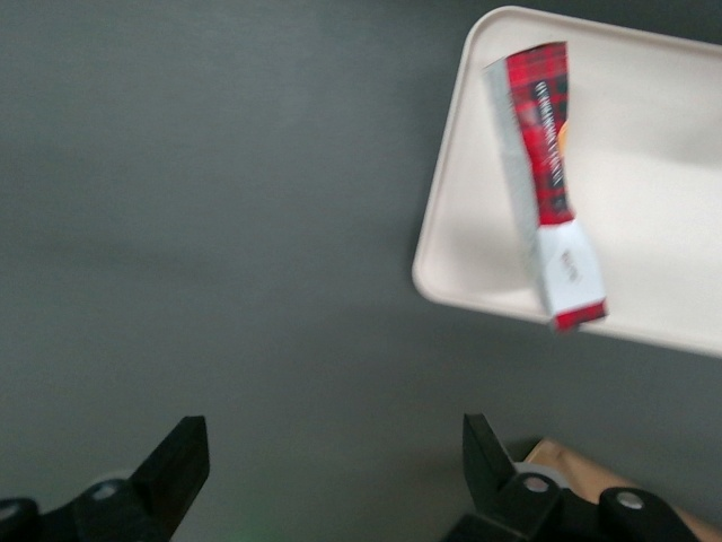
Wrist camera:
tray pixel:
<660, 148>
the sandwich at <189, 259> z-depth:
not in the image
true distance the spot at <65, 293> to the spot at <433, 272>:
0.391 m
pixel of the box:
<546, 192>
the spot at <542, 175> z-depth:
0.303 m
